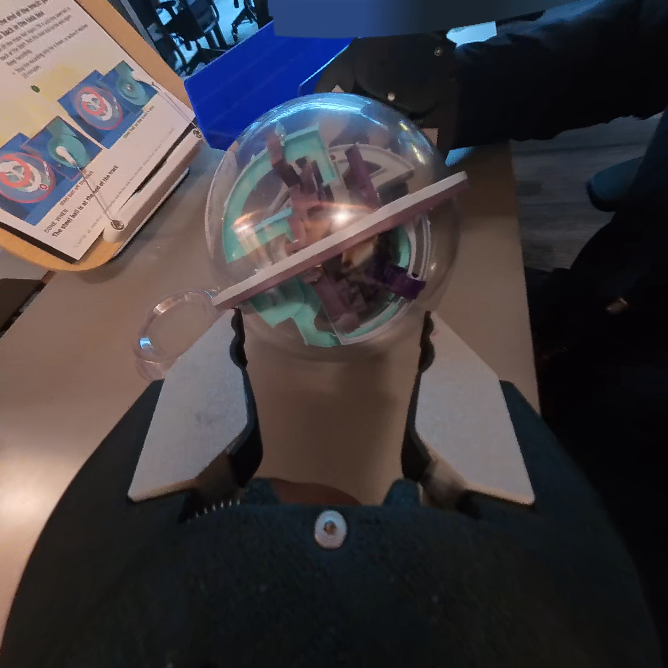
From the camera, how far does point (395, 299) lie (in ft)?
0.43

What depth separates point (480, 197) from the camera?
0.966ft

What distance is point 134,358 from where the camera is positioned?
287mm

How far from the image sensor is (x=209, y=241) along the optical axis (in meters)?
0.14

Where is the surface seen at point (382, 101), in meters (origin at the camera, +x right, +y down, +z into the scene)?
(0.038, -0.182, 0.220)

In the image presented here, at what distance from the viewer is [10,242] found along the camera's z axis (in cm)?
27.5

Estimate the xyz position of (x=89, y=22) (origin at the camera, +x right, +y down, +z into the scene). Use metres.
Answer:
(-0.299, -0.381, 0.343)

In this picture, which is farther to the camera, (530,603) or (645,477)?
(645,477)

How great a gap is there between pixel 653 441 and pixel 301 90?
16.41 inches

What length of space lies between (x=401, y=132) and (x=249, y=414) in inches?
5.57

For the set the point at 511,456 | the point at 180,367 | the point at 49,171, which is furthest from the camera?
the point at 49,171

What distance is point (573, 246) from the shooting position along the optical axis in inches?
43.62

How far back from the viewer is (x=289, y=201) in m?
0.12

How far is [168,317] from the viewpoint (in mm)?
304

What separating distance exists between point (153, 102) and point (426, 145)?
0.44 metres

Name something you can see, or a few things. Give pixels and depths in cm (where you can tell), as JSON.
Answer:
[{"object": "table", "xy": [72, 361], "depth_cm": 30.3}, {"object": "instruction sheet", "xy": [72, 151], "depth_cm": 31.5}, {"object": "maze ball", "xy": [332, 224], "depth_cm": 12.0}, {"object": "clear stand", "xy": [173, 328]}]

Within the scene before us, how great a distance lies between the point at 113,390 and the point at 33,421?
0.09 m

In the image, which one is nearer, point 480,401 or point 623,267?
point 480,401
